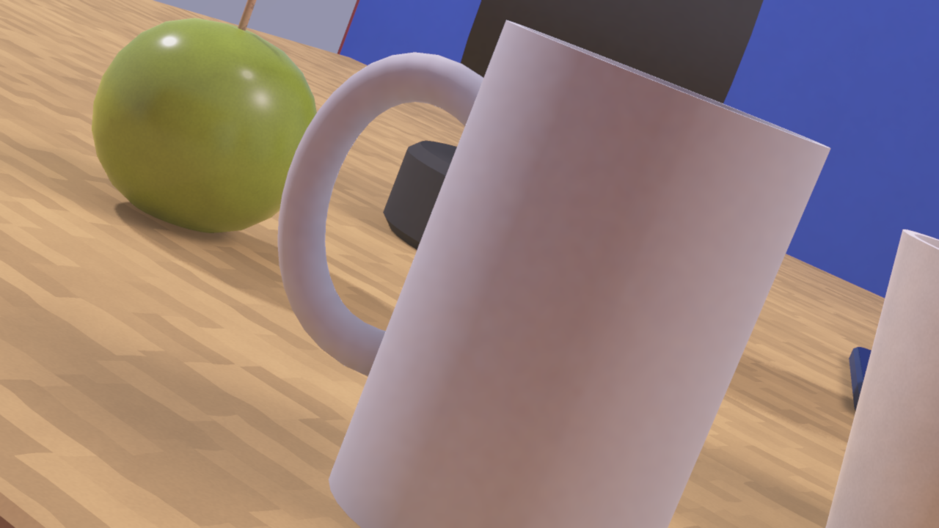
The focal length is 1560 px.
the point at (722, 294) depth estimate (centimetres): 28
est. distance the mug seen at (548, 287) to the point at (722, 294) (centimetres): 3
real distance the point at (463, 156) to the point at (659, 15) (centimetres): 30
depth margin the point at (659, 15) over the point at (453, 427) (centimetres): 29
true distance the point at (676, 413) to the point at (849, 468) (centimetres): 12
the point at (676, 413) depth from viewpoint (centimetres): 28
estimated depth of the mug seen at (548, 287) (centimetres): 27
